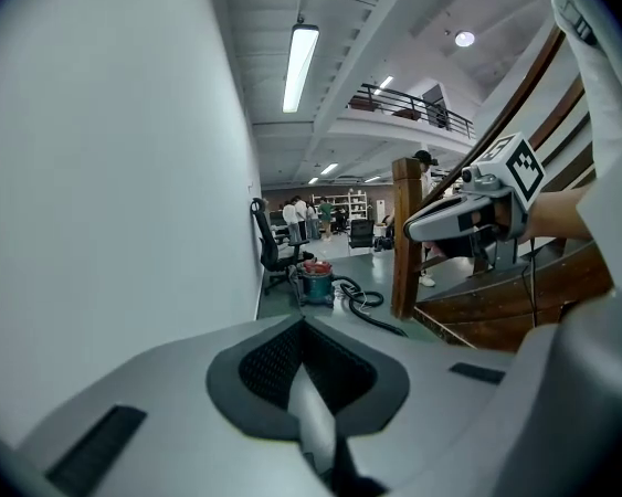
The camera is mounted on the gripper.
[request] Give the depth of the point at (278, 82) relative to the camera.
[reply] 1.47 metres
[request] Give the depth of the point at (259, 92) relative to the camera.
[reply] 1.60 metres
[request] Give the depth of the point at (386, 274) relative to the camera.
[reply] 2.38 metres
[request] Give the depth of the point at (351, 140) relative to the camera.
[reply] 3.60 metres
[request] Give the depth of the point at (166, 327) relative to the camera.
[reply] 0.29 metres
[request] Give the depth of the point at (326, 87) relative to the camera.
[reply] 1.67 metres
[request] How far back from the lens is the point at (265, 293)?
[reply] 2.00 metres
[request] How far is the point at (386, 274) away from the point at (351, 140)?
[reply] 3.28 metres
